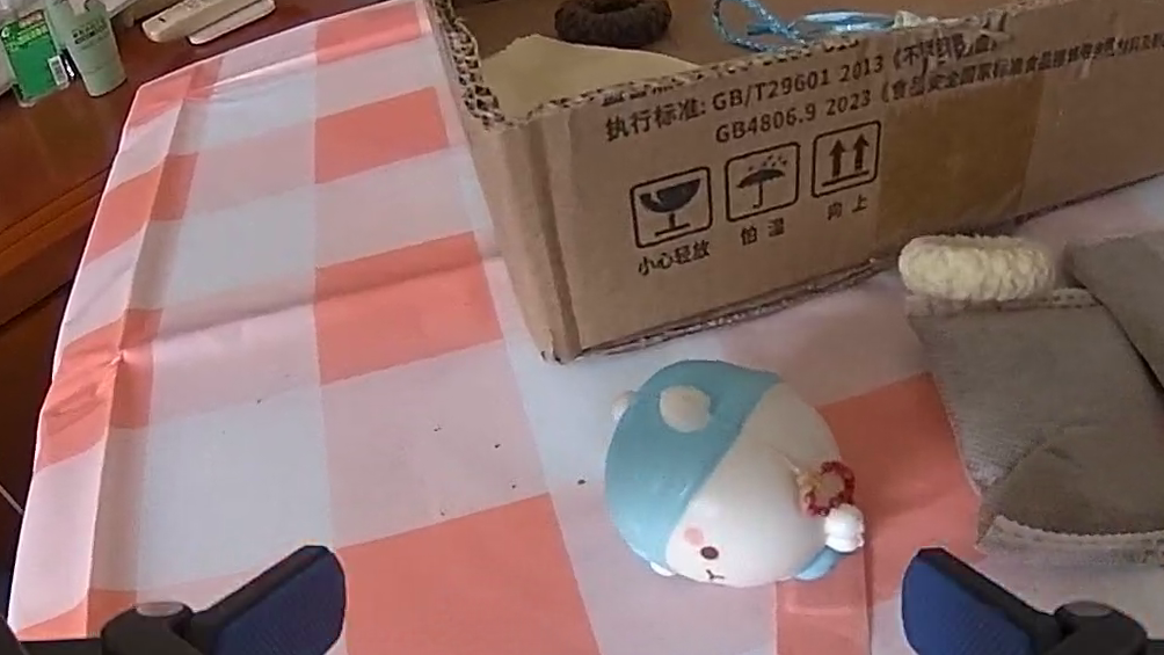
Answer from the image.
[request] Using a depth slice that isolates whichever of the round blue-and-white plush toy and the brown scrunchie is nearer, would the slice contain the brown scrunchie? Answer in JSON.
[reply] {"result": "no"}
[request] If the photo is rotated 90 degrees clockwise, which ends up farther right: the brown scrunchie or the round blue-and-white plush toy? Answer in JSON.
[reply] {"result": "the brown scrunchie"}
[request] If this photo were converted to a disparity image with closer points shown lighter, which would be lighter, the brown scrunchie or the round blue-and-white plush toy? Answer in JSON.
[reply] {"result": "the round blue-and-white plush toy"}
